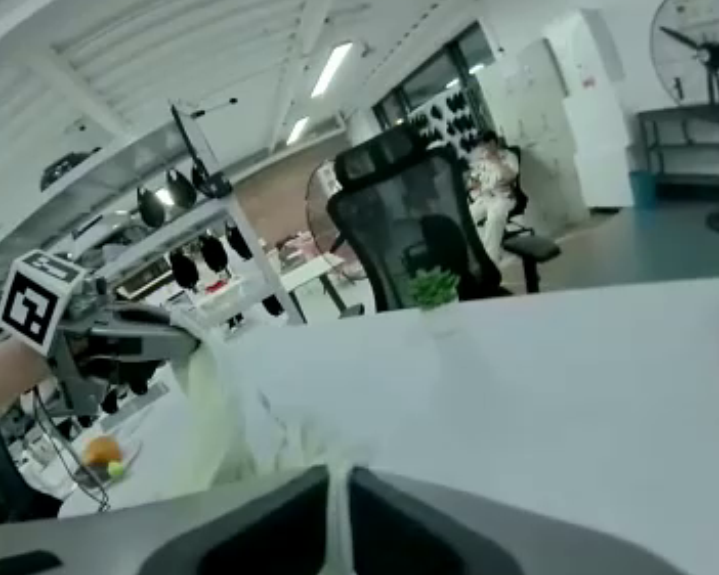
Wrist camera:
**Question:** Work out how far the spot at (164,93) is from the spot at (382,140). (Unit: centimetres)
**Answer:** 246.6 centimetres

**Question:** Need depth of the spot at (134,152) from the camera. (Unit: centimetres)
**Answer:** 111.0 centimetres

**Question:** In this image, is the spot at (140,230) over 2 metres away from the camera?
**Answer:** nope

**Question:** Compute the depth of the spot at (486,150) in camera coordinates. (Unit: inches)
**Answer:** 113.9 inches

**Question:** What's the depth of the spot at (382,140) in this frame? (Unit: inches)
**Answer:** 44.1 inches

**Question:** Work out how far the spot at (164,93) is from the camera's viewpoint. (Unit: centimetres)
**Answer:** 226.8 centimetres

